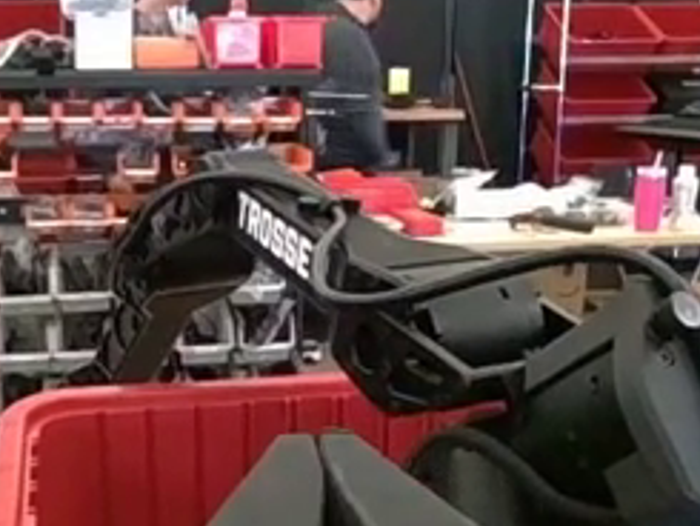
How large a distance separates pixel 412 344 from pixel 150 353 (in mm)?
367

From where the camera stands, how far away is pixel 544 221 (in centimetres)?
271.8

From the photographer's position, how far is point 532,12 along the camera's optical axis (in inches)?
201.66

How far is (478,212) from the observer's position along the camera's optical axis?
2.795 metres

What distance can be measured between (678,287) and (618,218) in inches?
99.68

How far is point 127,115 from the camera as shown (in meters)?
2.317

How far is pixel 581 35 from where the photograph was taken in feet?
16.586

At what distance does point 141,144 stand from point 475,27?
10.156ft

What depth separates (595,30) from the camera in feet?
16.665

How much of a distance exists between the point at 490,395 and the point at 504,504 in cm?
3.8

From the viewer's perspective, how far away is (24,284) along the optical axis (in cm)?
234.1

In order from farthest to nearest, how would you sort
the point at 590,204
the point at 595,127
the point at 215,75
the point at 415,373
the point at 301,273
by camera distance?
1. the point at 595,127
2. the point at 590,204
3. the point at 215,75
4. the point at 301,273
5. the point at 415,373

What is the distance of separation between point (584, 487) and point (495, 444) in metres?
0.041

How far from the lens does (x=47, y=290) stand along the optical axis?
91.08 inches

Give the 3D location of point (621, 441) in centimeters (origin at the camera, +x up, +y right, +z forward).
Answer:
(-5.4, 8.0, 28.7)

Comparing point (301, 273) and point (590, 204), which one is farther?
point (590, 204)

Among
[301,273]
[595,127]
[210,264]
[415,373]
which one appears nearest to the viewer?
[415,373]

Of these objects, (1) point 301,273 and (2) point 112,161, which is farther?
(2) point 112,161

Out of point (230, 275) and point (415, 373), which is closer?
point (415, 373)

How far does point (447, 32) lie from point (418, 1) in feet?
0.729

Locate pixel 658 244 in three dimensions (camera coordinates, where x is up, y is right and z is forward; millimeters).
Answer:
(44, 810, 2616)

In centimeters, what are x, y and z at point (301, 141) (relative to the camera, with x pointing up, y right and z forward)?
(31.7, -13.9, 246.2)

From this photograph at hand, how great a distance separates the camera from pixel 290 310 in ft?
8.088
